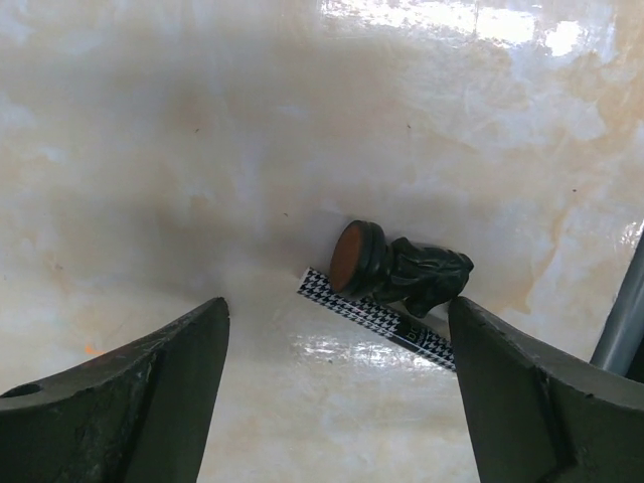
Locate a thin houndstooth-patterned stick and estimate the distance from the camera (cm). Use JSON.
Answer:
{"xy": [376, 315], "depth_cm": 14.6}

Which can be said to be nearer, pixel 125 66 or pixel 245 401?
pixel 125 66

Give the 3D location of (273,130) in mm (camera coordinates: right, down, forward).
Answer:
(-14, -33, 130)

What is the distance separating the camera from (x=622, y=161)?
4.97 inches

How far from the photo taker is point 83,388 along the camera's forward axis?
7.3cm

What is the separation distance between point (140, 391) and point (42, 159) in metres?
0.091

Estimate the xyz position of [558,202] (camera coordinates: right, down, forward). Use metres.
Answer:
(0.075, -0.012, 0.132)

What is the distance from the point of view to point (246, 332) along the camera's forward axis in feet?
0.514

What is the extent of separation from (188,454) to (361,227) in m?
0.077

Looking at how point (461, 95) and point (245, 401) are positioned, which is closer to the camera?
point (461, 95)

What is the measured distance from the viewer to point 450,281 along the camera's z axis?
0.438 feet

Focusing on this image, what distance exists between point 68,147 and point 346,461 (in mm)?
153

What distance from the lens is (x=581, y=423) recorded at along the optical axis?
6.4 centimetres

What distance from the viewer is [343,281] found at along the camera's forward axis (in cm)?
13.2

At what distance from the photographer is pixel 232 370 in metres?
0.163

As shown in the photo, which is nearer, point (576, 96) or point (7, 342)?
point (576, 96)

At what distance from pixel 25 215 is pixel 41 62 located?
4.9 cm

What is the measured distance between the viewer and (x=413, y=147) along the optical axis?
0.424 feet
